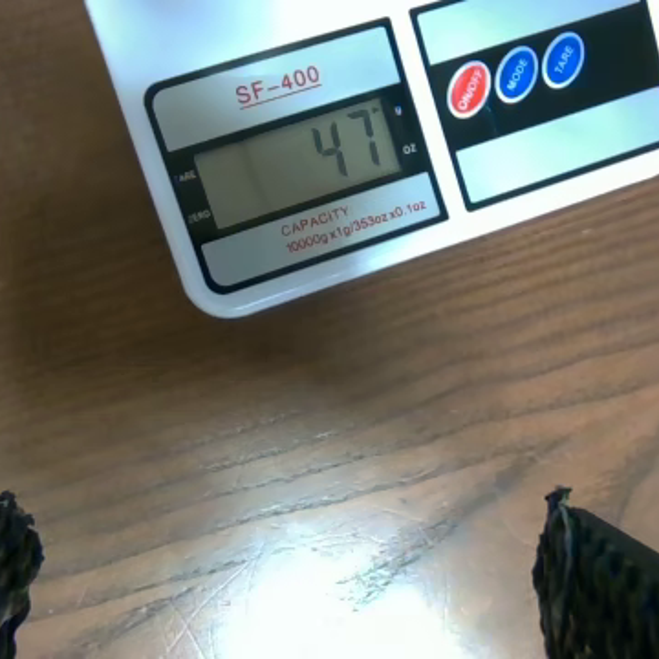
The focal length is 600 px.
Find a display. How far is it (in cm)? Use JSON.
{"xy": [326, 154], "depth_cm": 15.4}
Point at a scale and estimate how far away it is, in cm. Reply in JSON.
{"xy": [357, 130], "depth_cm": 15.4}
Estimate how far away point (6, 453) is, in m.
0.16
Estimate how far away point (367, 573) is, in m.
0.17
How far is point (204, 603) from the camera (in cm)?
16.4
